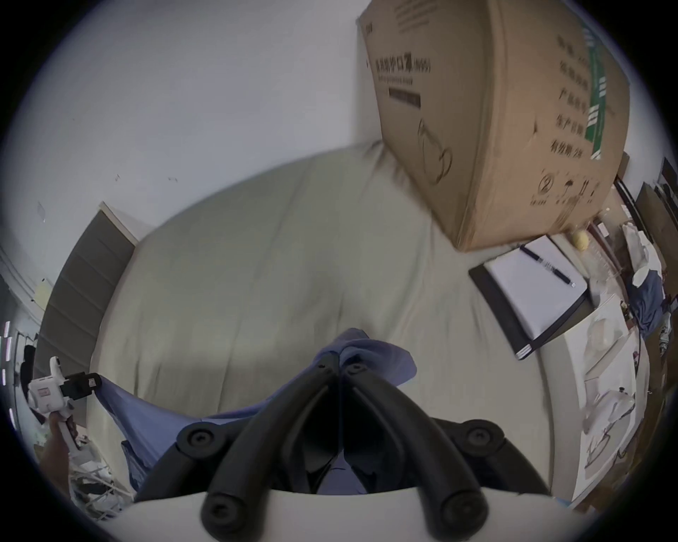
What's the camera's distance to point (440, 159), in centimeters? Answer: 29 centimeters
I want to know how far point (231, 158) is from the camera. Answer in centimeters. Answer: 66 centimeters
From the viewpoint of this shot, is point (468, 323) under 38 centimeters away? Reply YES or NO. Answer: YES
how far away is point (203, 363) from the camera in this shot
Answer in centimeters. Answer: 29 centimeters
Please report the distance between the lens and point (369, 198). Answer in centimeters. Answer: 45 centimeters
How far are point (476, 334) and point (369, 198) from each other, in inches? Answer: 14 inches
